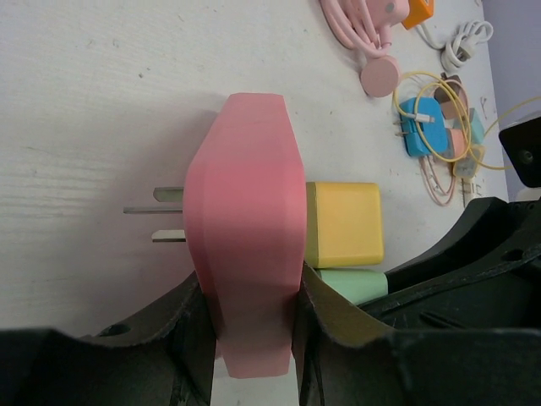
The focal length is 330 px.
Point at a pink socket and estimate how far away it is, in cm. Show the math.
Location: (249, 245)
Edge pixels: (185, 235), (305, 235)
Apparent size = 305 − 185 = 120 px
Actual size ≈ 2.9 cm
Depth = focal length × actual size / apparent size = 330 × 2.9 / 120 = 8.0 cm
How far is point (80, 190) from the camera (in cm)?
14.7
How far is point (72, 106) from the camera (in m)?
0.15
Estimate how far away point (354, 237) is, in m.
0.15
